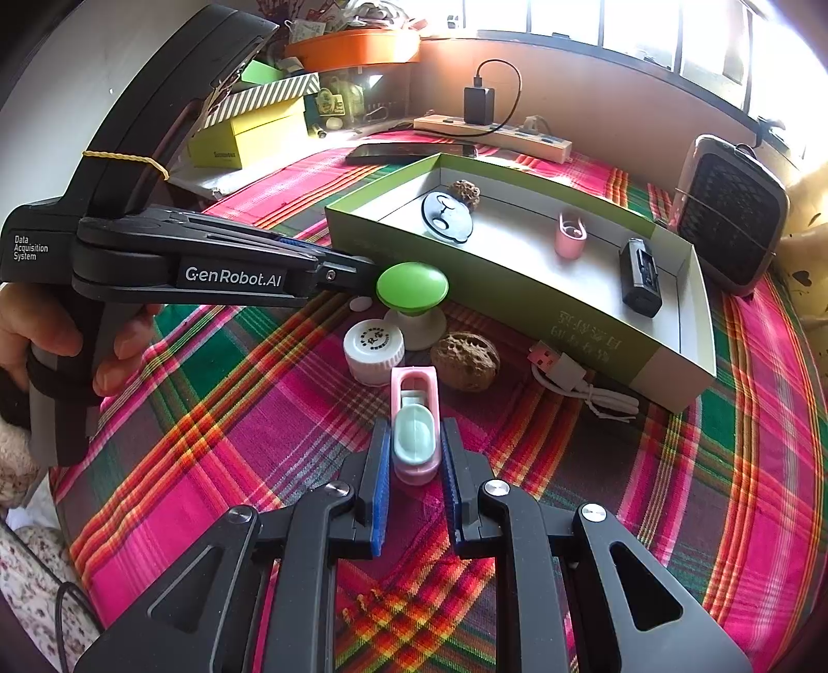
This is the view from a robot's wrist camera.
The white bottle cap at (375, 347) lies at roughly 0.140 m from the camera.
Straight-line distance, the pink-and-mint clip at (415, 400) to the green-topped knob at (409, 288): 0.051 m.
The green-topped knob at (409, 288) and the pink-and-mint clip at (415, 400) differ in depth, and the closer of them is the pink-and-mint clip.
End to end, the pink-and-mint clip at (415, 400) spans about 0.045 m.
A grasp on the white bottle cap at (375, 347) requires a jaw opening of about 0.026 m.
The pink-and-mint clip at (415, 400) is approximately 0.017 m in width.
